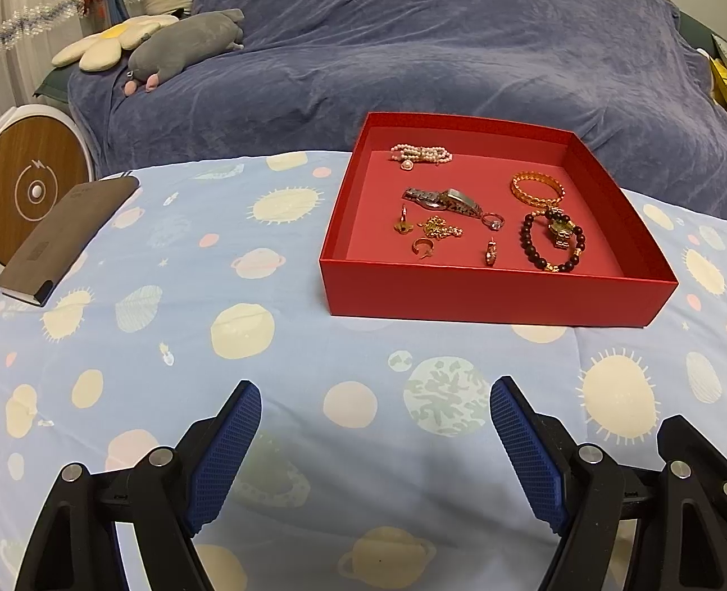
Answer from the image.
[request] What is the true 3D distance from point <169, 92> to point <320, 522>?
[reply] ~104.6 cm.
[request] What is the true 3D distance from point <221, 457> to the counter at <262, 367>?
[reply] ~13.0 cm.
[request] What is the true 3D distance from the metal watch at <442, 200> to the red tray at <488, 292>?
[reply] ~13.0 cm.
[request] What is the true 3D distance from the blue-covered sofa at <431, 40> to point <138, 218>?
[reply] ~95.2 cm.
